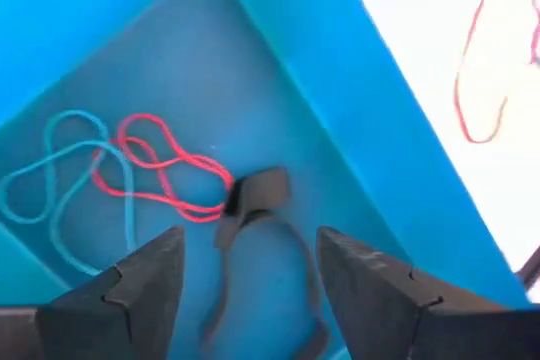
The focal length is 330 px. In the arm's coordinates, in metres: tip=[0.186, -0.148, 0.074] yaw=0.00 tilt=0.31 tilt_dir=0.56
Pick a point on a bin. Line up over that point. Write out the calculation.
Bin: at (370, 150)
Where the gripper would land: (207, 195)
Gap right in the picture ≈ 0.081 m
Gap up in the picture ≈ 0.024 m
Picture right, in the arm's axes = (cos(yaw), sin(yaw)) = (cos(0.00), sin(0.00)) = (1.000, 0.000)
Picture up, in the arm's axes = (-sin(yaw), cos(yaw)) = (0.000, 1.000)
Move = gap right × picture right + gap up × picture up = 0.081 × (1.000, 0.000) + 0.024 × (0.000, 1.000) = (0.081, 0.024) m
Target = tip + move = (0.186, -0.148) + (0.081, 0.024) = (0.267, -0.124) m
Distance to move = √(0.081² + 0.024²) = 0.084 m
Already lined up (within 0.02 m)? 0.084 ≥ 0.02, so no
